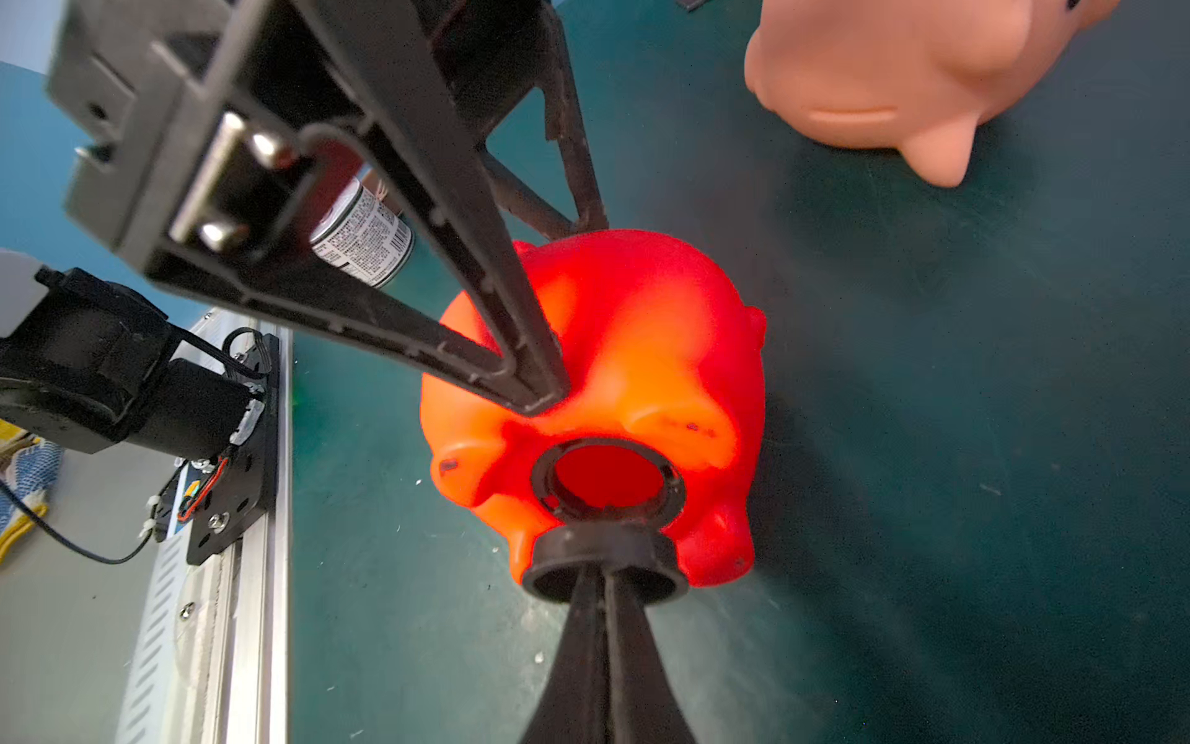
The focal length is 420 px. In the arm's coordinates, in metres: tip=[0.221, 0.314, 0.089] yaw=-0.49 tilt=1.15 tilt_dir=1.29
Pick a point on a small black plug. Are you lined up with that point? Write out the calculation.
Small black plug: at (605, 560)
Spot straight below the gripper: (680, 629)
Gap right in the image ~ 0.007 m, after correcting for the viewing angle (in raw pixels, the point is left of the landing spot)
Gap up in the image ~ 0.004 m
Image right, in the arm's axes = (cos(yaw), sin(yaw)) = (cos(-0.49), sin(-0.49)) = (0.882, -0.471)
Image up, in the arm's axes = (-sin(yaw), cos(yaw)) = (0.471, 0.882)
Move = gap right * image right + gap up * image up = 0.007 * (0.882, -0.471) + 0.004 * (0.471, 0.882) = (0.008, 0.000) m
Target = tip + move = (0.221, 0.314) + (0.008, 0.000) = (0.229, 0.314) m
Length of the move = sqrt(0.008**2 + 0.000**2) = 0.008 m
Lined up (within 0.02 m)? 0.008 < 0.02, so yes
